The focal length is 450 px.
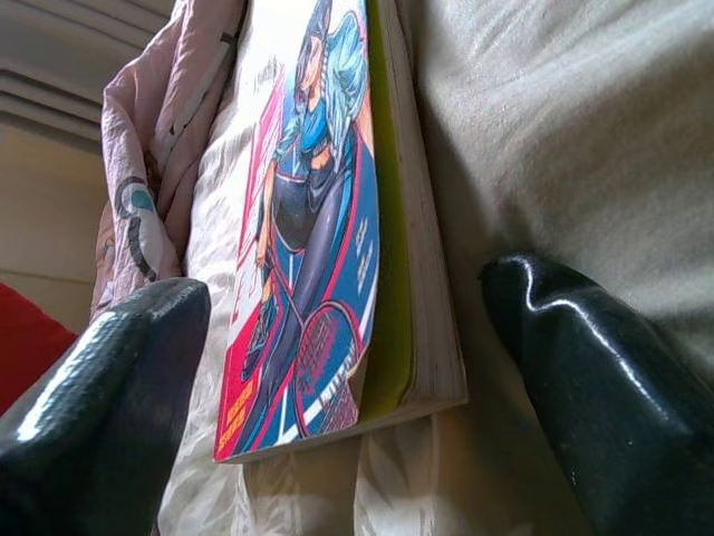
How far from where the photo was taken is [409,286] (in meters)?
0.097

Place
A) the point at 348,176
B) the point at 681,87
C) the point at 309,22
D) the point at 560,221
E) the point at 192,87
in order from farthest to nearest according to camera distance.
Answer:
1. the point at 192,87
2. the point at 309,22
3. the point at 348,176
4. the point at 560,221
5. the point at 681,87

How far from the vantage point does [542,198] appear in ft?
0.290

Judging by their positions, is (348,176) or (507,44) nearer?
(507,44)

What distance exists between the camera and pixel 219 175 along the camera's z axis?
42.5 cm

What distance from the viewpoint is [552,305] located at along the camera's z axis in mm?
73

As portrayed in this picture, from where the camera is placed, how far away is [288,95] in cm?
22.8

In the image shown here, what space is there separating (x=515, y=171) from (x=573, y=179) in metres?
0.012

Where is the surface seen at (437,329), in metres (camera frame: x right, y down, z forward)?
(0.018, 0.014, 0.098)

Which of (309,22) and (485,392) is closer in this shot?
(485,392)

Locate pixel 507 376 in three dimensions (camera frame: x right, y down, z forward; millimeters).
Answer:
(32, 23, 93)

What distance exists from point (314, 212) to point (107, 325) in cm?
9.4

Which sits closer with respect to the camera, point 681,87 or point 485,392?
point 681,87

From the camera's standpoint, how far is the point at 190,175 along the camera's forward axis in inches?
21.43

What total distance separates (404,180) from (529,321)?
0.155 feet

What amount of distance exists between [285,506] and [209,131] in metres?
0.497

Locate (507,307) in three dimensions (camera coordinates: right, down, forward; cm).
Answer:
(3.0, 0.8, 8.7)

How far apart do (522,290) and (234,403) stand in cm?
15.3

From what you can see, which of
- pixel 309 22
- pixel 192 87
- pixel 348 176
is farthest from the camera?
pixel 192 87

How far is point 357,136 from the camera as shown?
0.415 feet

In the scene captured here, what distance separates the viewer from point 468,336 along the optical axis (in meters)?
0.102

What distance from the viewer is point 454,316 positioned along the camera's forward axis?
0.105 m
